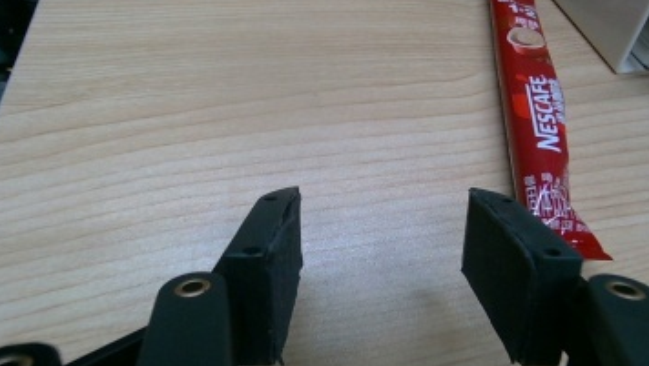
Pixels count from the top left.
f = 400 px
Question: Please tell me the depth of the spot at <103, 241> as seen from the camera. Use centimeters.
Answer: 12.1cm

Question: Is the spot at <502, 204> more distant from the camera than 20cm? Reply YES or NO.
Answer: NO

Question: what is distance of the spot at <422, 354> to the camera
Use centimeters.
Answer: 10.5cm

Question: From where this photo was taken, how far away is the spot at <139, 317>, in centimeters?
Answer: 10.9cm

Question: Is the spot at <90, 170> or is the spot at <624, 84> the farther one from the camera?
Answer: the spot at <624, 84>

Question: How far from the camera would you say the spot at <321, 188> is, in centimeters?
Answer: 13.4cm

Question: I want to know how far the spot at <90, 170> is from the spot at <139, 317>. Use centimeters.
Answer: 5.6cm

